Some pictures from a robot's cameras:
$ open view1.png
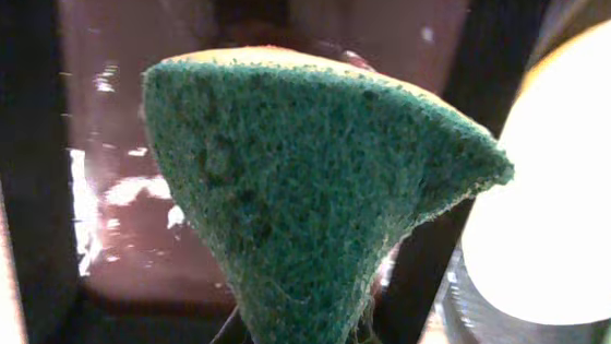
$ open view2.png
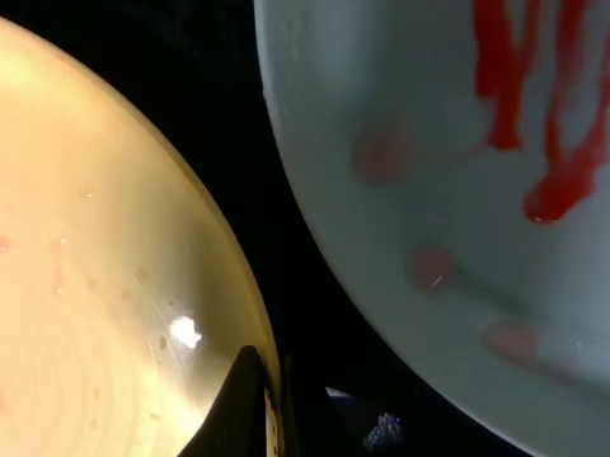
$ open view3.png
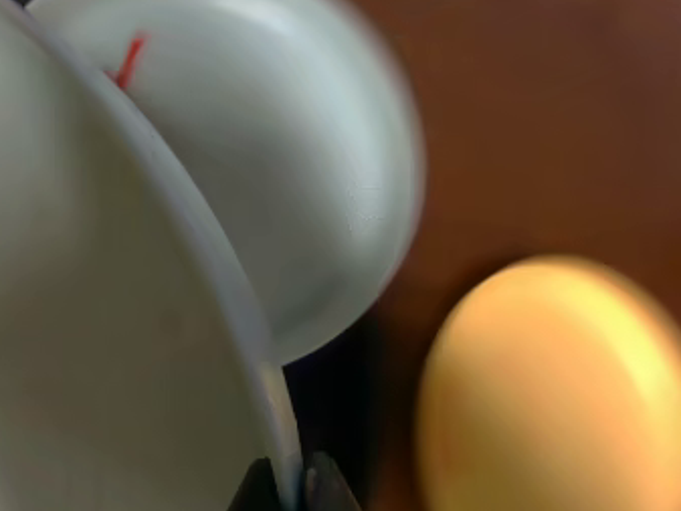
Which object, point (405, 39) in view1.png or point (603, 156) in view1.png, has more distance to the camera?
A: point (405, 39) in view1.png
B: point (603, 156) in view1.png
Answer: B
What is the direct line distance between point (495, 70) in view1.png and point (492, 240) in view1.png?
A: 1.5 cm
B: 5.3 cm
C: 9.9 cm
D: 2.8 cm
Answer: C
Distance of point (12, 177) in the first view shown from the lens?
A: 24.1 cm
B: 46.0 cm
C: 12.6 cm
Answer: C
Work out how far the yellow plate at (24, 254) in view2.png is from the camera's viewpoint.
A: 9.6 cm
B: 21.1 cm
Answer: A
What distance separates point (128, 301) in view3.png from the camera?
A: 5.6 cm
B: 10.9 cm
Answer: B
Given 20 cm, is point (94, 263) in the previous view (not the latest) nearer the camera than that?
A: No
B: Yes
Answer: B
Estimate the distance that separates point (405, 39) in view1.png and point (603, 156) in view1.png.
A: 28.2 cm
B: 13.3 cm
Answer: B
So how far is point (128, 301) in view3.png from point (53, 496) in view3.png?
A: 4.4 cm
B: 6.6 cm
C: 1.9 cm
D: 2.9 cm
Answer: A
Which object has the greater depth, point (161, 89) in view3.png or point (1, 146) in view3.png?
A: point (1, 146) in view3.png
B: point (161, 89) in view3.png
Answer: B
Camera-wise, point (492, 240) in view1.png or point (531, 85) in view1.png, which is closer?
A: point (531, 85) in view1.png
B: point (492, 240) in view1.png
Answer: A
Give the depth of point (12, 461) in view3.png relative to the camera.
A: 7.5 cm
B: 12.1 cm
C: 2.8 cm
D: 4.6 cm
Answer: B
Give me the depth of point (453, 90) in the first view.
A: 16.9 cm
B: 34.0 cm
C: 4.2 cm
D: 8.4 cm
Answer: A
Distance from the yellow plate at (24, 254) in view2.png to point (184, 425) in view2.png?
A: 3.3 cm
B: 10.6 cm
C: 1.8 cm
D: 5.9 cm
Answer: D
